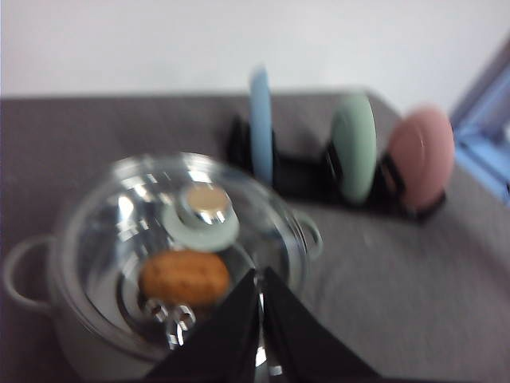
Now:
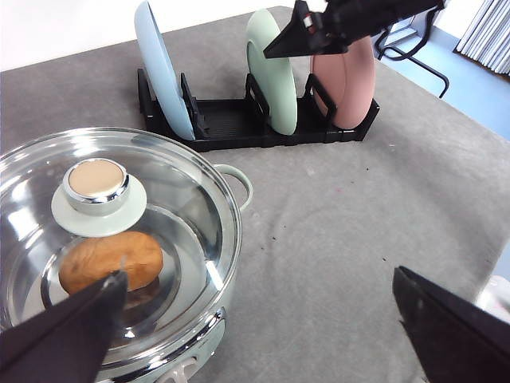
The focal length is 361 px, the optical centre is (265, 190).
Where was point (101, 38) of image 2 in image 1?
[206, 84]
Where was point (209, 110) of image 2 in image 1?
[287, 165]
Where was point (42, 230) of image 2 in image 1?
[137, 232]
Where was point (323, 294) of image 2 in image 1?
hidden
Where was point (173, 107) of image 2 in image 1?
[262, 157]
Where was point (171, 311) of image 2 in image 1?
hidden
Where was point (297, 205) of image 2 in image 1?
[350, 269]
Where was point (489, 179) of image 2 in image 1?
out of view
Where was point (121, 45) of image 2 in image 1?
[221, 93]
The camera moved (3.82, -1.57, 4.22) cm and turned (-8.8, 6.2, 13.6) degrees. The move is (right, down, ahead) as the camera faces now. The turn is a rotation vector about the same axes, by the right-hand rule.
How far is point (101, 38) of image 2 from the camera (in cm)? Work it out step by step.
Match in image 1: (206, 84)
Lens distortion: small
Without the rotation = (206, 84) rotated by (8.8, -6.2, -13.6) degrees = (128, 41)
Shift in x = 128 - 101 = 27 px
Pixels from centre = 128 - 265 = -137 px
Depth = (focal length · move right - pixels from centre · move ahead) / shift = (361 · 3.82 - (-137) · 4.22) / 27 = (1379.02 - (-578.14)) / 27 = 1957.16 / 27 = 72.5 cm
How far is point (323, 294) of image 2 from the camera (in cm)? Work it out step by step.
Match in image 1: hidden, so can't triangulate
Depth ≈ 47.3 cm
